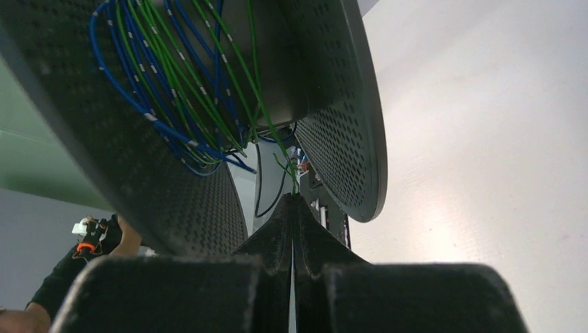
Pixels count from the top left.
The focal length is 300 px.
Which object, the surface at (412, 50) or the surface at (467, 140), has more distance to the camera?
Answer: The surface at (412, 50).
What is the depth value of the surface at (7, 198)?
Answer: 190.6 centimetres.
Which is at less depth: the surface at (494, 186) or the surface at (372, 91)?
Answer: The surface at (372, 91).
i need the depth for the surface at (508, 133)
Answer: 33.0 centimetres.
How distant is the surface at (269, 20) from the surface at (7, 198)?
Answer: 258.3 centimetres.
